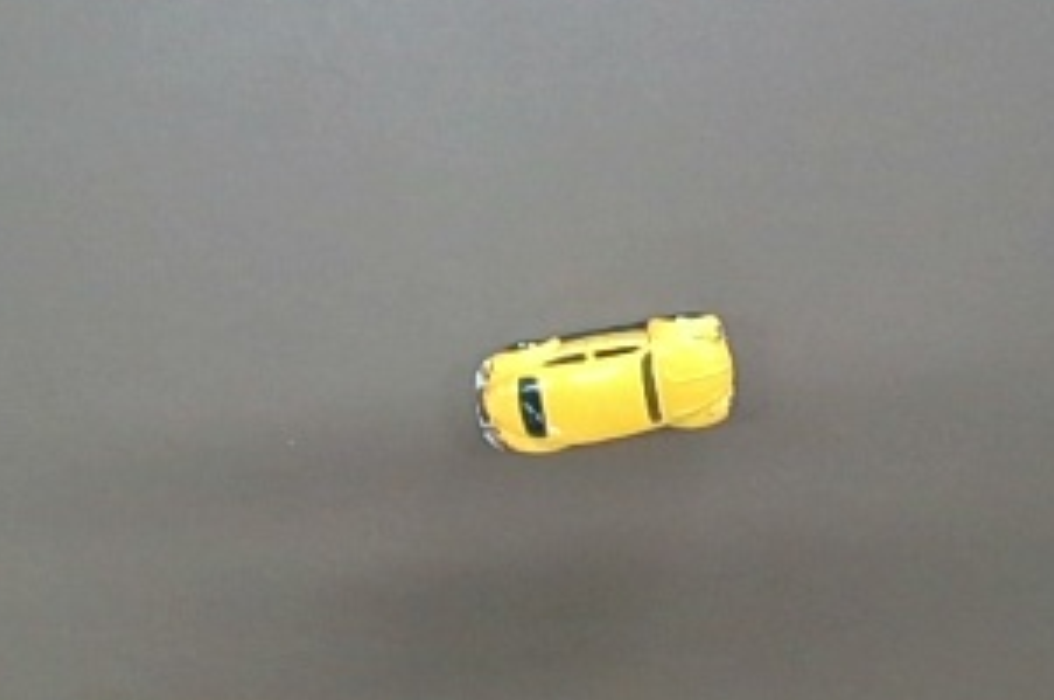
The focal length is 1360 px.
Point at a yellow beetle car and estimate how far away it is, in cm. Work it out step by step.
Position in the image: (618, 383)
Edges: (479, 406), (735, 363)
Size in the image = sqrt((735 - 479)^2 + (406 - 363)^2) = 260 px
Actual size: about 10.9 cm
Distance from the camera = focal length * actual size / size in the image = 1360 * 10.9 / 260 = 57.0 cm
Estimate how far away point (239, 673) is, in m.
0.604
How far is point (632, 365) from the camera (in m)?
0.563
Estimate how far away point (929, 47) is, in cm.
58.1
